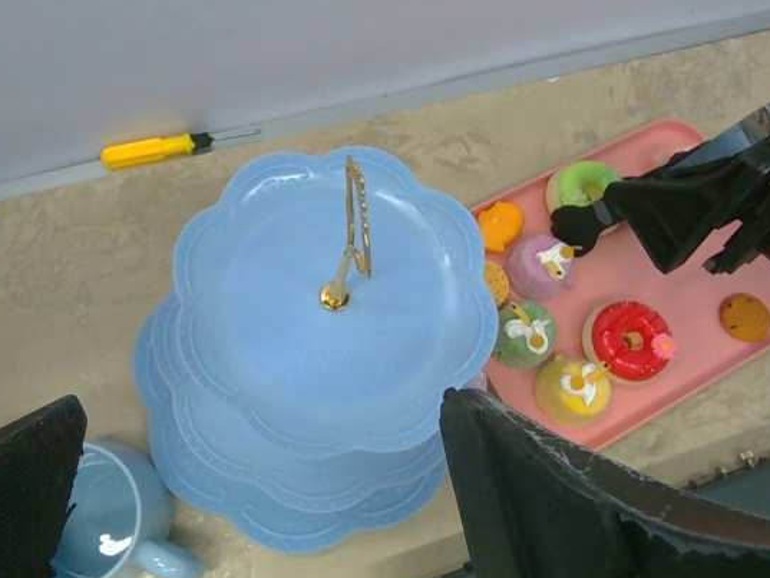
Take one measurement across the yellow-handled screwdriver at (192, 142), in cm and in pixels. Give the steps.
Actual size ≈ 14.9 cm
Opposite edges: (101, 159), (260, 130)
Size in pixels = √((260 - 101)² + (159 - 130)²) = 162 px
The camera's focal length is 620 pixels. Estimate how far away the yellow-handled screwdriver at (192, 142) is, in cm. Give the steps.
Distance = focal length × actual size / size in pixels = 620 × 14.9 / 162 = 57.0 cm
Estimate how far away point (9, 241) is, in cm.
52.6
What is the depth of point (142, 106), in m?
0.532
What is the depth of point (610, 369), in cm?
48.4
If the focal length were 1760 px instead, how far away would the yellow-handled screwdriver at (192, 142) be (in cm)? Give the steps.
Distance = focal length × actual size / size in pixels = 1760 × 14.9 / 162 = 161.9 cm
